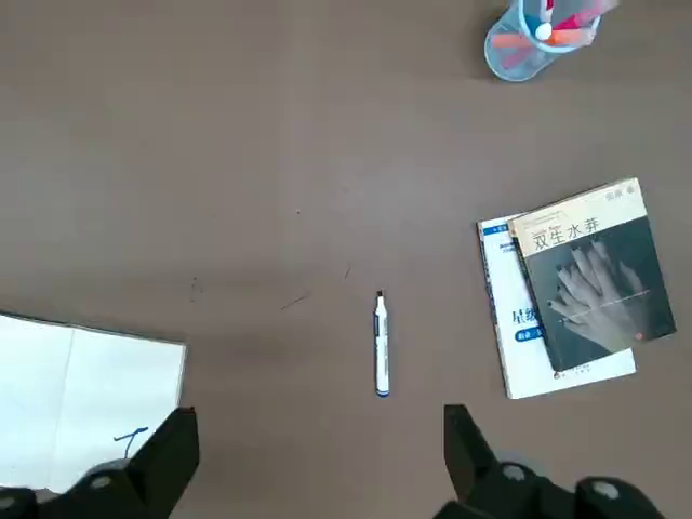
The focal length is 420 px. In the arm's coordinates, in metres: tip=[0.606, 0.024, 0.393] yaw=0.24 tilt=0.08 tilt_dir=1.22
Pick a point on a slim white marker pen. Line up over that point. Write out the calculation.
Slim white marker pen: at (381, 310)
Where the gripper would land: (328, 289)
Gap right in the picture ≈ 0.066 m
Gap up in the picture ≈ -0.028 m
Picture right, in the arm's axes = (cos(yaw), sin(yaw)) = (cos(0.24), sin(0.24)) = (0.971, 0.238)
Picture up, in the arm's axes = (-sin(yaw), cos(yaw)) = (-0.238, 0.971)
Move = gap right × picture right + gap up × picture up = 0.066 × (0.971, 0.238) + (-0.028) × (-0.238, 0.971) = (0.071, -0.011) m
Target = tip + move = (0.606, 0.024) + (0.071, -0.011) = (0.677, 0.013) m
Length of the move = √(0.071² + (-0.011)²) = 0.072 m
Already lined up (within 0.02 m)? 0.072 ≥ 0.02, so no
